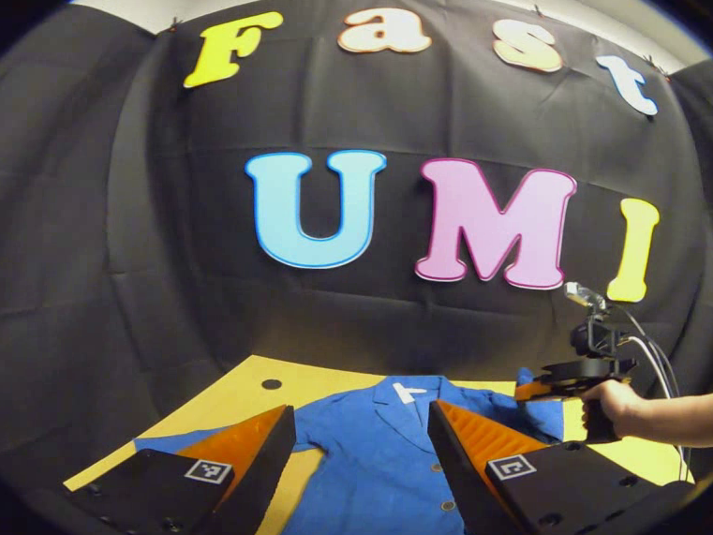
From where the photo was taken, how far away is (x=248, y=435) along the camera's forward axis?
0.316ft

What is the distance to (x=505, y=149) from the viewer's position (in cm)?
50.8

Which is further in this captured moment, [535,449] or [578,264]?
[578,264]

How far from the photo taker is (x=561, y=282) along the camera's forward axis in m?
0.522

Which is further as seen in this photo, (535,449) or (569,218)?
(569,218)

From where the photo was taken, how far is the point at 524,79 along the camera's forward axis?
449 mm

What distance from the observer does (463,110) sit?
50.6cm

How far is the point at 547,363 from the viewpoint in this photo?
558 mm

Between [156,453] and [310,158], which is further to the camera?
[310,158]

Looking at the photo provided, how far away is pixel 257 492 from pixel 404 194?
1.950ft

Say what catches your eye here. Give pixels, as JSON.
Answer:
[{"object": "blue shirt", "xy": [381, 475]}]

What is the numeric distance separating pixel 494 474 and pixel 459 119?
63.4 cm

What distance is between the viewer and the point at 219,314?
79.5 cm

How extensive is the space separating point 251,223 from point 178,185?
0.286m

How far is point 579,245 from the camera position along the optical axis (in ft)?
1.603

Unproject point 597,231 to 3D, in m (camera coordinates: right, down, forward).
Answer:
(0.490, -0.087, 0.462)

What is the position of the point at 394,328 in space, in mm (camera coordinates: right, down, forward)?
(89, 159, 673)

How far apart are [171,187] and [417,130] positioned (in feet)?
2.194
